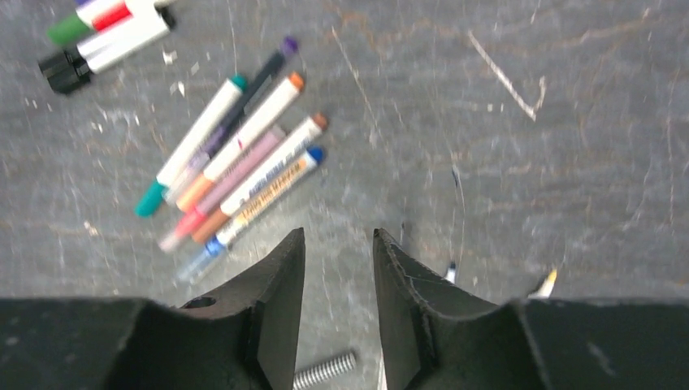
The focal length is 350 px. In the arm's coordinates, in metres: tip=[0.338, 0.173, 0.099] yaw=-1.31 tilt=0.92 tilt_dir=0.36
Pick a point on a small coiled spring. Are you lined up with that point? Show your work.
Small coiled spring: at (325, 371)
Where the gripper would land if it went straight down: (358, 224)
Error right in the image ~ -0.023 m
Error up in the image ~ -0.101 m
Image right, in the arm's axes = (cos(yaw), sin(yaw)) = (cos(-1.31), sin(-1.31)) = (0.258, -0.966)
Image up, in the arm's axes = (-sin(yaw), cos(yaw)) = (0.966, 0.258)
Move = error right * image right + error up * image up = -0.023 * (0.258, -0.966) + (-0.101) * (0.966, 0.258) = (-0.103, -0.004) m
New position = tip + move = (0.338, 0.173) + (-0.103, -0.004) = (0.235, 0.169) m
Length of the move = sqrt((-0.103)**2 + (-0.004)**2) = 0.103 m
Lined up (within 0.02 m)? 0.103 >= 0.02, so no
